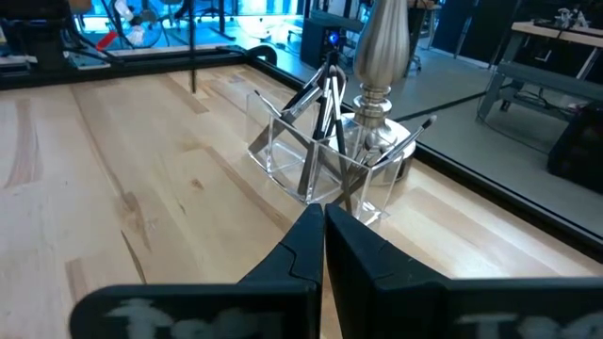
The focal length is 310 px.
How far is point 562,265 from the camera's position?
0.957 feet

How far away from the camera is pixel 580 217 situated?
1.741 metres

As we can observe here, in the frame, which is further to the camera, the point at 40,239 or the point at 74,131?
the point at 74,131

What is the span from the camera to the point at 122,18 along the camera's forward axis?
3.392m

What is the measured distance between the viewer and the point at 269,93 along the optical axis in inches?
22.82

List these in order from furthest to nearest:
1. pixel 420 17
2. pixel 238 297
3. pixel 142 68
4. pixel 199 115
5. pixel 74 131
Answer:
pixel 420 17 > pixel 142 68 > pixel 199 115 > pixel 74 131 > pixel 238 297

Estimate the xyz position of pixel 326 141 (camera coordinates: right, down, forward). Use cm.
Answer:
(2.7, -2.5, 31.4)

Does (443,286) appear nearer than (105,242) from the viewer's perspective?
Yes

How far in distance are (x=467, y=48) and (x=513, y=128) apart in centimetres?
221.1

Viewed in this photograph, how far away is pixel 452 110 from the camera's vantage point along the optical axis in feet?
9.497

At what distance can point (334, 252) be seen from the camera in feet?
0.284

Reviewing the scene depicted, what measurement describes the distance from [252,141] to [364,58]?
0.580 feet

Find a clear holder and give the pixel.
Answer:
(284,155)

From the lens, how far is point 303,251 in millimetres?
69

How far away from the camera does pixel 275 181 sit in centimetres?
35.9

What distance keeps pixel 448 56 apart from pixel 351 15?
2015 mm

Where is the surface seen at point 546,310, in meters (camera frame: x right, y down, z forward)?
(0.028, 0.017, 0.035)

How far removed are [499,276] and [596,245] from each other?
0.119 metres
